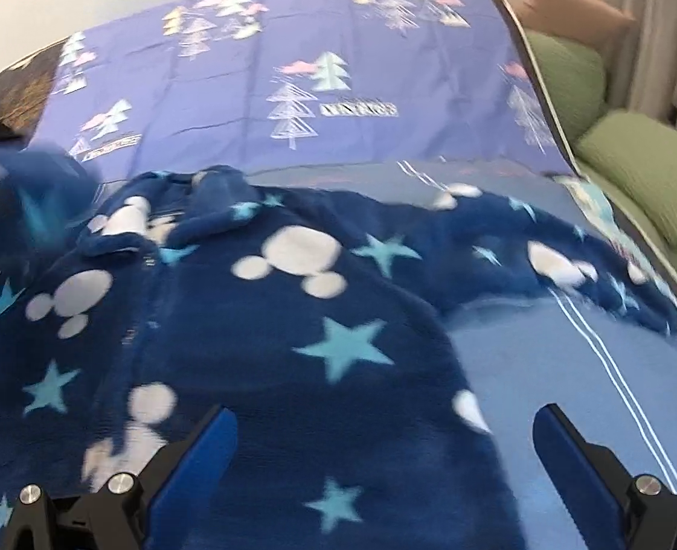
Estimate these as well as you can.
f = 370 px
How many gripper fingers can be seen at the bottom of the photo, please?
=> Two fingers
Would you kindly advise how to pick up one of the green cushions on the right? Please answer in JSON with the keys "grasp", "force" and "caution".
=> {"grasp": "pinch an edge or corner", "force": "gentle but firm", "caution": "avoid catching the nearby bedding"}
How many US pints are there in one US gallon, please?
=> Eight pints
Let me know the depth of the purple cover located at (x=293, y=70). Report lengths in m. Roughly is fine. Return JSON.
=> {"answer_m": 0.79}
What's the depth of the spot at pixel (x=104, y=387) in this frame (m)? Roughly is fine. Return JSON.
=> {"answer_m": 0.18}
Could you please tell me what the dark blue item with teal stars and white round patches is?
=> It is a soft, fleecy long-sleeved top with a collar.
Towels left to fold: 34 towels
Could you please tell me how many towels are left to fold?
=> 34 towels
